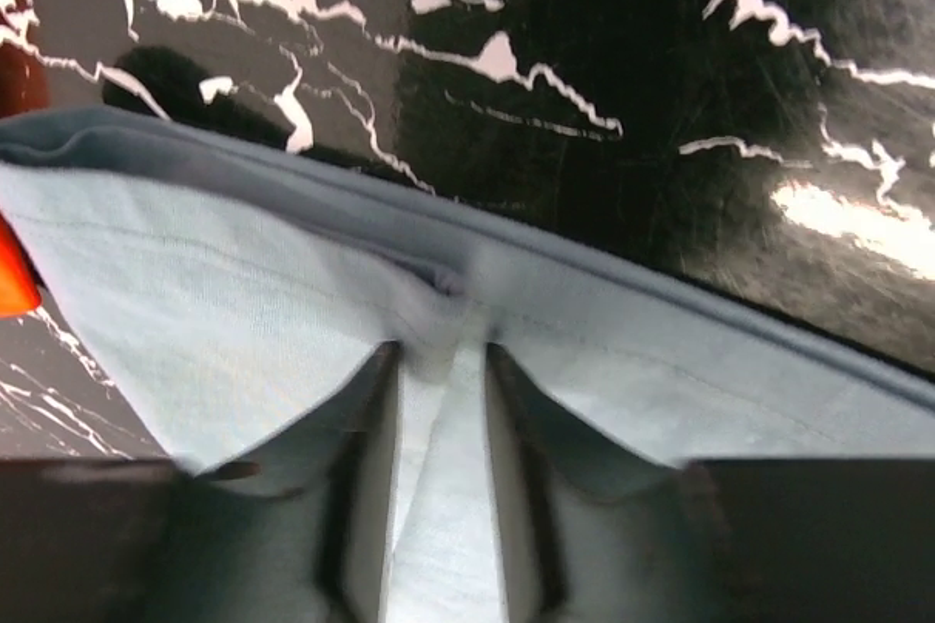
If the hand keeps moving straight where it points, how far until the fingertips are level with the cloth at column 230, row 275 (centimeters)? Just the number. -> 1.9
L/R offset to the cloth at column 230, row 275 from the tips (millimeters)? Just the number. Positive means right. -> -54
